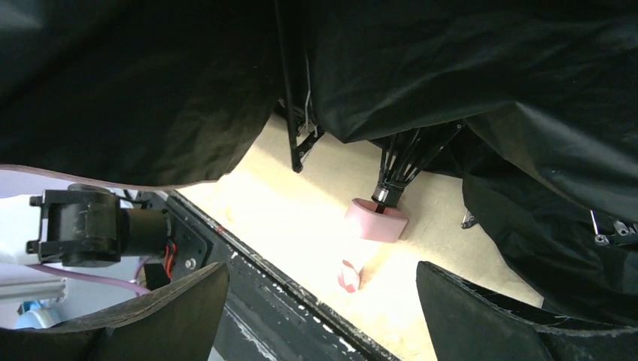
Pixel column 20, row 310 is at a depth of 59.9 cm.
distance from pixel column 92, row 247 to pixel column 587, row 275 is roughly 43.3 cm
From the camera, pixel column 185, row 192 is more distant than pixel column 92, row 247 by 11.8 cm.
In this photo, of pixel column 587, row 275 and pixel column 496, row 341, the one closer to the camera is pixel column 496, row 341.
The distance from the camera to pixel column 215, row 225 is 41.2 cm.
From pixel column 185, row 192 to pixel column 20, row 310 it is 45.1 cm.
